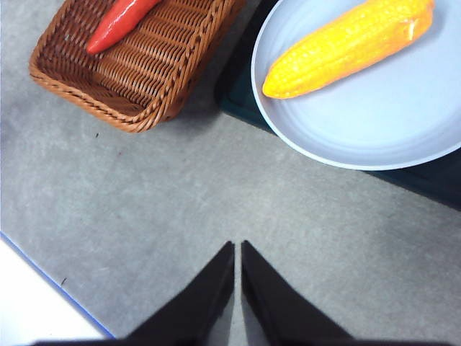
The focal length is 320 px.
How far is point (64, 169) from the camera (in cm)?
36.8
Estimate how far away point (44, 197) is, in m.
0.37
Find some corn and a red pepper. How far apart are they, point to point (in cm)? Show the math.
Corn: at (348, 45), depth ≈ 24.2 cm
Red pepper: at (119, 24), depth ≈ 34.8 cm
Gap across the image ≈ 21.8 cm
Depth gap = 34.8 − 24.2 = 10.6 cm
Distance = √(gap across the image² + depth gap²) = √(21.8² + 10.6²) = 24.2 cm
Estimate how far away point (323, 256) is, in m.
0.25
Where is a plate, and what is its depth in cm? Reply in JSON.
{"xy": [360, 122], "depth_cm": 26.4}
